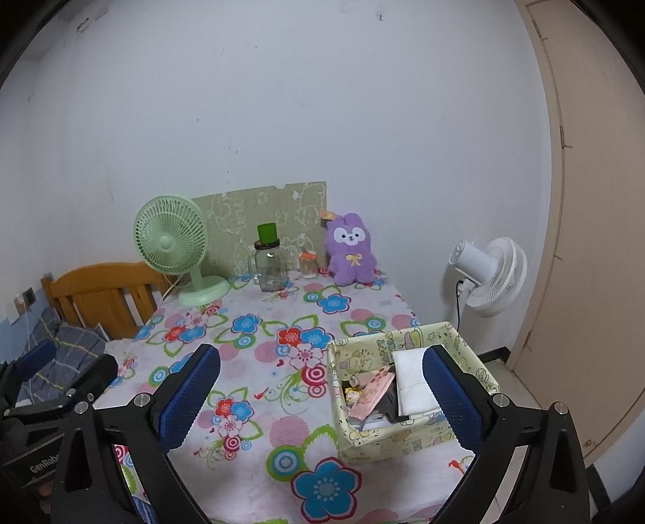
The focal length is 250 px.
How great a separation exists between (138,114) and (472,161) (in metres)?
1.21

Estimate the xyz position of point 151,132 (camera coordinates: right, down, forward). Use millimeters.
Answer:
(-575, -448, 609)

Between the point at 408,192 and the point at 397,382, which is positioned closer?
the point at 397,382

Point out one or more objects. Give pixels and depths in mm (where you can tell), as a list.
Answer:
- green cup (267, 233): 653 mm
- white fan (490, 274): 685 mm
- small orange-topped jar (309, 262): 739 mm
- purple plush toy (353, 250): 702 mm
- glass mug jar (271, 268)
- cloth storage box (408, 341): 344 mm

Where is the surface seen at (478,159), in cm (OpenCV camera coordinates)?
(58.4, -39.3, 74.5)

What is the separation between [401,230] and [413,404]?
0.67m

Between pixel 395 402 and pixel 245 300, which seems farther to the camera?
pixel 245 300

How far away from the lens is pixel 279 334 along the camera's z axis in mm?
517

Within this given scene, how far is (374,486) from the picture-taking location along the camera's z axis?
203 mm

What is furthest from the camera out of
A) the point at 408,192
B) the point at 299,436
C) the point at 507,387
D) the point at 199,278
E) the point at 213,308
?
the point at 507,387

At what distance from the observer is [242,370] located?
41.5 centimetres

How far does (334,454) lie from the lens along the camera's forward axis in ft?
0.83

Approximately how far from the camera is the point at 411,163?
742 millimetres

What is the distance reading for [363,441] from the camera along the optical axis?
7.47 inches

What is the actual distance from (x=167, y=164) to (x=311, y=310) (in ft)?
2.17

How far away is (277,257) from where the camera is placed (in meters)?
0.68

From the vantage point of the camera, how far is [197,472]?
214mm

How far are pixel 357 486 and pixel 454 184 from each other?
903 mm
